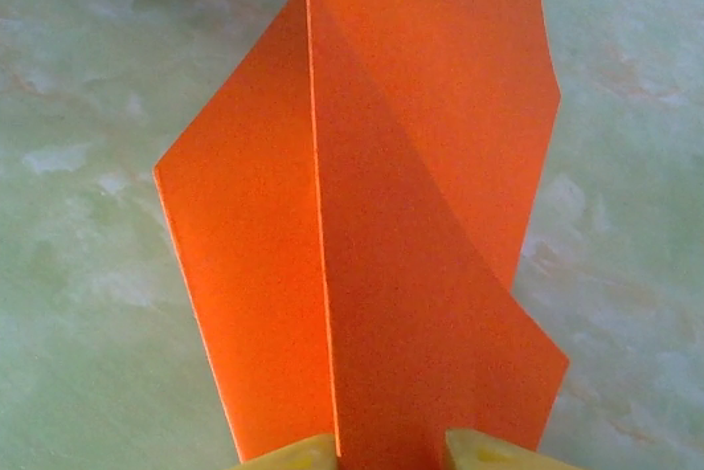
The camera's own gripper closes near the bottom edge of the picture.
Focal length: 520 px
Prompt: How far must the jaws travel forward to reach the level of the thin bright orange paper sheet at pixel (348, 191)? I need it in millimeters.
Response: Around 36 millimeters forward.

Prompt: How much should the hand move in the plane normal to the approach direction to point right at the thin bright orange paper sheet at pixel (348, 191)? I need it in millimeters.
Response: Move the gripper 10 millimeters left and 38 millimeters up.

